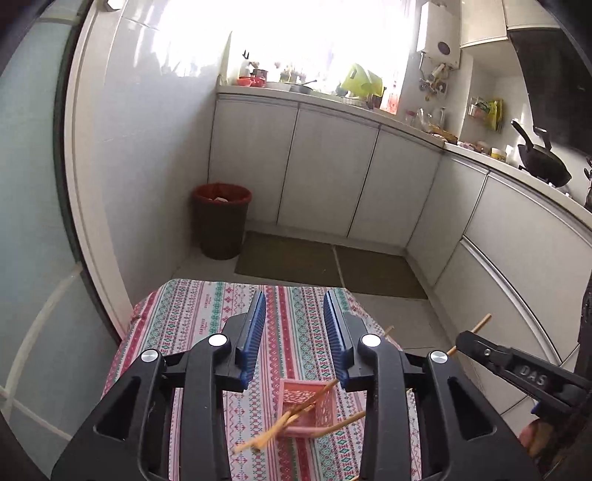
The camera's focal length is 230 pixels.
**Question:** distance from camera to the spot at pixel (232, 257) in cm? Just the number.
**Answer:** 105.6

**Question:** For my depth test, please say which of the spot at pixel (318, 234) and the spot at pixel (471, 342) is the farther object.
**Answer:** spot at pixel (318, 234)

**Question:** Who's farther from the camera here, the spot at pixel (463, 93) or the spot at pixel (221, 66)?
**Answer:** spot at pixel (463, 93)

**Question:** Give me the depth of the spot at pixel (318, 141). Use cm. Just the number.
**Answer:** 100.2

